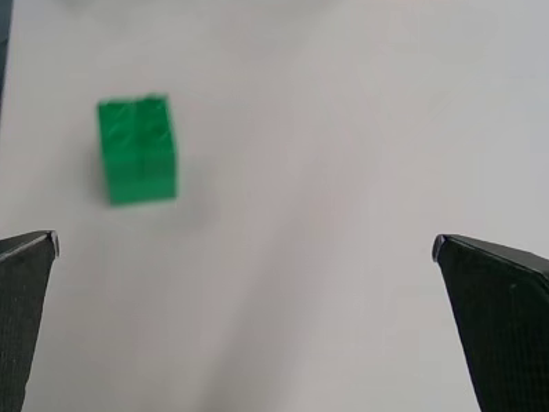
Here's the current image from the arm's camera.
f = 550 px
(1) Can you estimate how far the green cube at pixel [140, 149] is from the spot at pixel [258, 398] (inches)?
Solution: roughly 4.1 inches
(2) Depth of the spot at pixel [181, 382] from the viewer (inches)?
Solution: roughly 7.8 inches
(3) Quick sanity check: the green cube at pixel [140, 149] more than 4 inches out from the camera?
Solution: yes
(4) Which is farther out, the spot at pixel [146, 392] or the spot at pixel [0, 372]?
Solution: the spot at pixel [146, 392]
